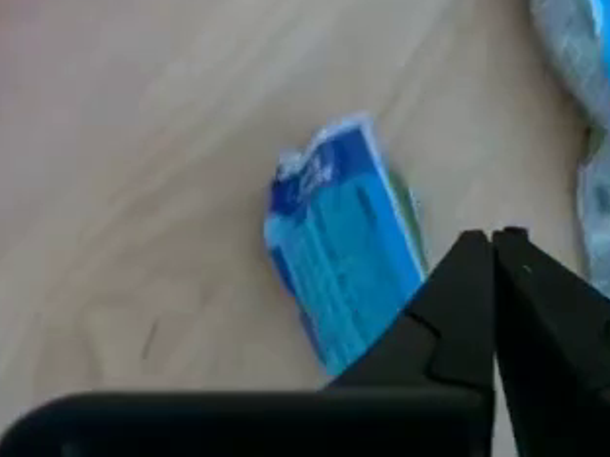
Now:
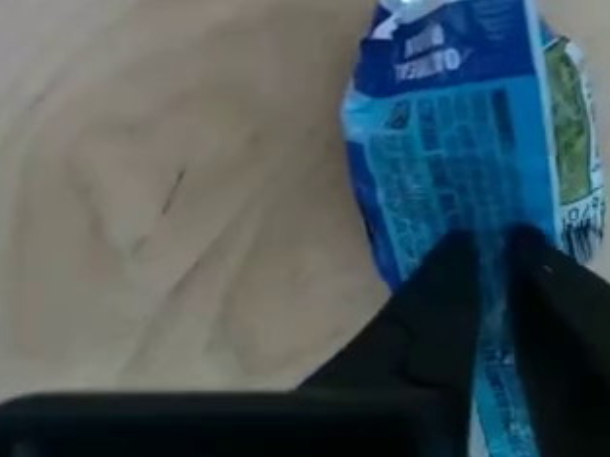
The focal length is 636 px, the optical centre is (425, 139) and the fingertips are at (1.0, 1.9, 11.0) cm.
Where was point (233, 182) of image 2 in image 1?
[192, 327]
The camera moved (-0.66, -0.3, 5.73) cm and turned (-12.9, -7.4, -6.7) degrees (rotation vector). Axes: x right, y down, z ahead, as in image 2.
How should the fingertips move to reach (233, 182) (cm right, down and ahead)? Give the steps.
In image 1: (192, 327)
Lens distortion: small
With the camera's turn undone = (192, 327) rotated by (12.9, 7.4, 6.7) degrees = (277, 153)
Parallax in x = 277 - 233 = 44 px
Pixels from centre = 277 - 425 = -148 px
Depth = (focal length · move right - pixels from centre · move ahead) / parallax = (636 · (-0.66) - (-148) · 5.73) / 44 = (-419.76 - (-848.04)) / 44 = 428.28 / 44 = 9.7 cm
Right of the camera = (x - centre x) · depth / focal length = (233 - 425) · 9.7 / 636 = -2.9 cm
Down from the camera = (y - centre y) · depth / focal length = (182 - 139) · 9.7 / 636 = 0.7 cm
Offset = (right, down, depth) - fingertips = (-2.9, 0.7, 9.7) - (1.0, 1.9, 11.0) = (-3.9, -1.2, -1.3) cm
Between the fingers? maybe
